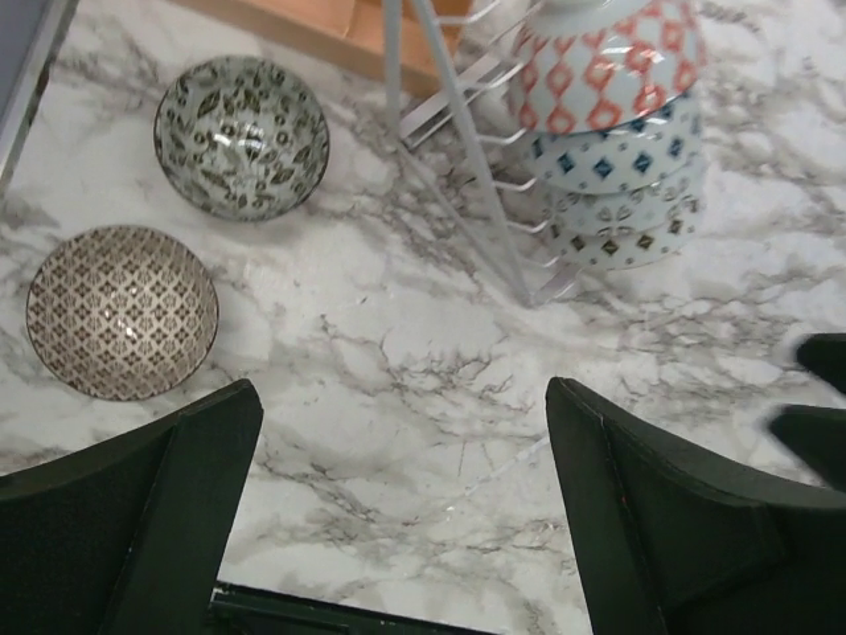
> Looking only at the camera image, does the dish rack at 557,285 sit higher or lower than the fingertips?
Higher
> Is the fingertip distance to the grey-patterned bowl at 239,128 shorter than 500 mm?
Yes
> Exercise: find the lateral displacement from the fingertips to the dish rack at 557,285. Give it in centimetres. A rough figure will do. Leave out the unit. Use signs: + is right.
13
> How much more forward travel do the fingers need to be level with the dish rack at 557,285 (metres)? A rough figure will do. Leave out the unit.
0.24
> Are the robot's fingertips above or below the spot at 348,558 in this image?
Above
